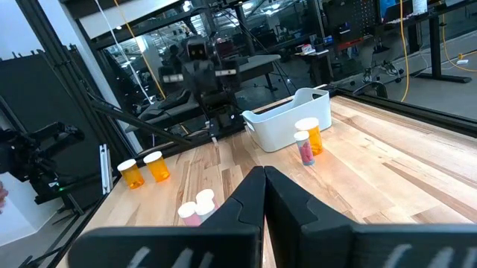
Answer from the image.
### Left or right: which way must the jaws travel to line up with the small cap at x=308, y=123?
Right, I think.

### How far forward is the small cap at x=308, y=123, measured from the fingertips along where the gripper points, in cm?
Roughly 36.2 centimeters ahead of the tips.

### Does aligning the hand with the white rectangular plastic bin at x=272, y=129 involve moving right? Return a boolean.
true

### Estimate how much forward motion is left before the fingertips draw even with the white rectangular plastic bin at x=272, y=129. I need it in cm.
Looks like 39.8 centimeters.

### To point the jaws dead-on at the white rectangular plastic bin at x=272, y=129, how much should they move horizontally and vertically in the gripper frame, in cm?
Move the gripper 5.1 centimeters to the right and 11.9 centimeters down.

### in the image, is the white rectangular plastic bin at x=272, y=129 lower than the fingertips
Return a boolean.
False.

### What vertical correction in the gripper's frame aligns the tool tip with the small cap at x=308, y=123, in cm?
The up/down move of the end effector in its own frame that lines it up with the small cap at x=308, y=123 is 9.2 centimeters down.

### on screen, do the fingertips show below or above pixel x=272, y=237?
In the photo, the fingertips are above pixel x=272, y=237.

